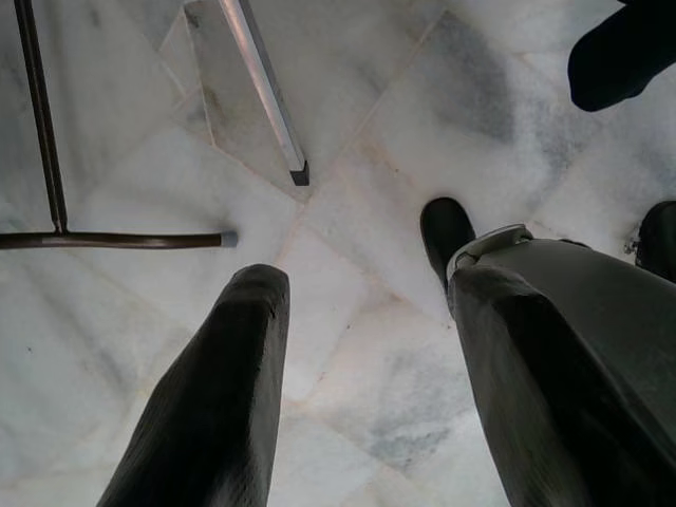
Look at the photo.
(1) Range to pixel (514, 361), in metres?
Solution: 0.067 metres from the camera.
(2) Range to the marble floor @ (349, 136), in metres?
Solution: 0.629 metres from the camera.
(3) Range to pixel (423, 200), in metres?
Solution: 0.627 metres from the camera.
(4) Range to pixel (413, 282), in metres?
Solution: 0.644 metres from the camera.
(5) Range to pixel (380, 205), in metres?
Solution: 0.636 metres from the camera.
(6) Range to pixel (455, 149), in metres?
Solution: 0.612 metres from the camera.
